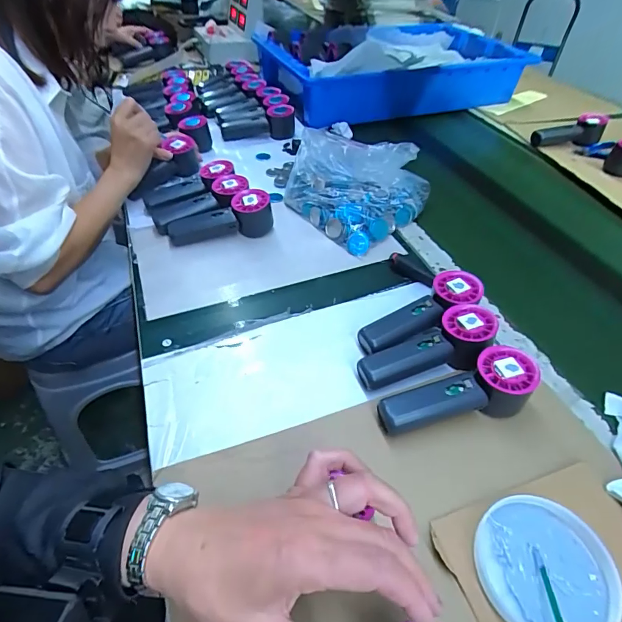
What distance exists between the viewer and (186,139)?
0.755 meters

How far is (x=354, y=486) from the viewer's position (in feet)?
0.868

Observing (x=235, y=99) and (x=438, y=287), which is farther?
(x=235, y=99)

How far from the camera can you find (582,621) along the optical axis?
29.9 cm

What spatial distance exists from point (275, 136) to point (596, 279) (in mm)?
662

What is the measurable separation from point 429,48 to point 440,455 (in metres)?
1.184

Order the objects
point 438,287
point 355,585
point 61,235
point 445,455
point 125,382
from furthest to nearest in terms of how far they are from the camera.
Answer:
1. point 125,382
2. point 61,235
3. point 438,287
4. point 445,455
5. point 355,585

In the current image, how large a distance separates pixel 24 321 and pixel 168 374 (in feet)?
1.113

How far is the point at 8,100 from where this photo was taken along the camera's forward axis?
491mm

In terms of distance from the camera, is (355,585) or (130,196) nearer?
(355,585)

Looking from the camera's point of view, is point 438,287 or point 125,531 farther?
point 438,287

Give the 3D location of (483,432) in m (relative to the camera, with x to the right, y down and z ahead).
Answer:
(0.174, 0.122, 0.414)

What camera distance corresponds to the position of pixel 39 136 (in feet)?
1.762

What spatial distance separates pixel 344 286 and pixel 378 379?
0.168 meters

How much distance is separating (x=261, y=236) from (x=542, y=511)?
1.632 ft

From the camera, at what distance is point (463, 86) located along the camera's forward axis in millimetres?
1050

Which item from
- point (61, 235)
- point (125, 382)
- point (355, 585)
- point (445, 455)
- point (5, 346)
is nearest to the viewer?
point (355, 585)

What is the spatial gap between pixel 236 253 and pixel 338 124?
0.466 m

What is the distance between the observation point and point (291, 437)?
15.96 inches

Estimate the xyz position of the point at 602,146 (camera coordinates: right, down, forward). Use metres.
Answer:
(0.628, -0.356, 0.890)

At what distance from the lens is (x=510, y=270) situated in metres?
0.665

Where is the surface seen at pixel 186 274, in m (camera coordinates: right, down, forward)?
(-0.177, -0.052, 0.587)

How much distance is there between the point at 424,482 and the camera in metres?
0.388
